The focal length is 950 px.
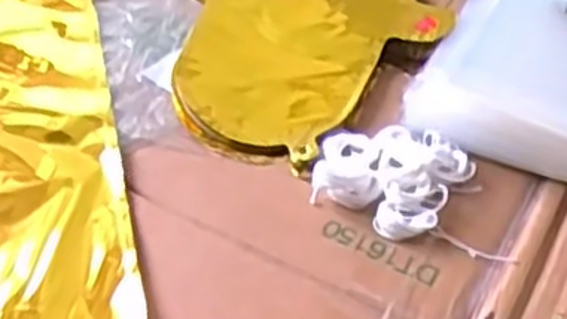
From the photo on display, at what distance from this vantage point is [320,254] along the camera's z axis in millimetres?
494

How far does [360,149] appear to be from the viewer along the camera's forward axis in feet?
1.775

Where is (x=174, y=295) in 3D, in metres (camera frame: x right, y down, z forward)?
(-0.053, 0.066, 0.465)

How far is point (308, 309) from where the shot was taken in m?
0.466

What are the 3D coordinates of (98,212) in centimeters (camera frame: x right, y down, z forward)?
(-9.8, 2.8, 50.1)

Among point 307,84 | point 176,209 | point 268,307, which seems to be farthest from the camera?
point 307,84

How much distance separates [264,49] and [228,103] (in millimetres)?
59

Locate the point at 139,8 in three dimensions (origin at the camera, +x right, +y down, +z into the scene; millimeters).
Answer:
(-100, -104, 647)

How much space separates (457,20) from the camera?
24.50 inches

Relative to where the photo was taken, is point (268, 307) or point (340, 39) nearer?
point (268, 307)

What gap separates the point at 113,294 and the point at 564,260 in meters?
0.232

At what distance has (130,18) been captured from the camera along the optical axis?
63.5 cm

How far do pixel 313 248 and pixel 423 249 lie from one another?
58mm

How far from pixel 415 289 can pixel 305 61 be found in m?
0.190

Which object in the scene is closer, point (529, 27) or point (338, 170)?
point (338, 170)

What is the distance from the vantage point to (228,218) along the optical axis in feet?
1.669

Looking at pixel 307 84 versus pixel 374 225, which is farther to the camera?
pixel 307 84

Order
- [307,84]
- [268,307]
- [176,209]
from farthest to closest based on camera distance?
[307,84] → [176,209] → [268,307]

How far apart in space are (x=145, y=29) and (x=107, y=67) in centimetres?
4.9

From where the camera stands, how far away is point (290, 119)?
56.5 centimetres

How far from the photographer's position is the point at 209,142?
549mm

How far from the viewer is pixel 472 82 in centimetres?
55.5

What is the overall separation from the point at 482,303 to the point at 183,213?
162 millimetres
